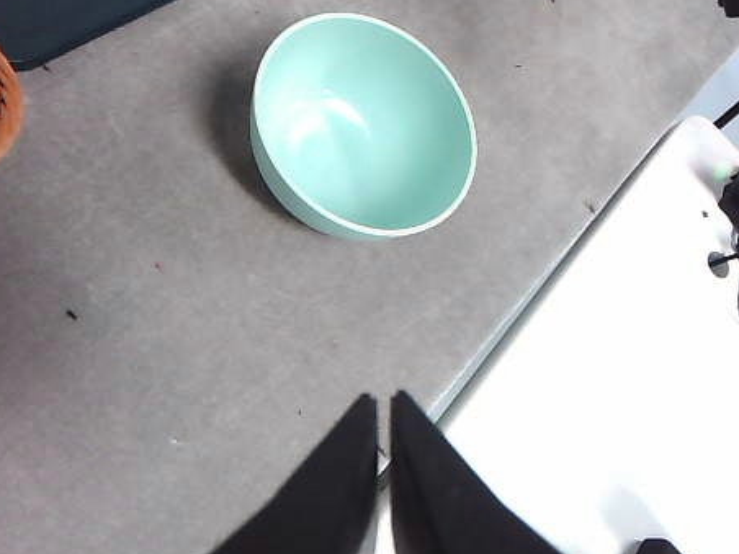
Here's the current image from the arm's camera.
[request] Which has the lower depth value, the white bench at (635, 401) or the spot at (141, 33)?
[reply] spot at (141, 33)
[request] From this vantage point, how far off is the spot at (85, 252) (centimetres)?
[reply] 34.3
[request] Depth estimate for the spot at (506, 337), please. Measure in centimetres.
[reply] 42.9
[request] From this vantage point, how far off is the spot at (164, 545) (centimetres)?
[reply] 32.4
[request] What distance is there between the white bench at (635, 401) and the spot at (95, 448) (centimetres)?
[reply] 30.3
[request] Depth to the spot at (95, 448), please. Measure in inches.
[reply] 12.7
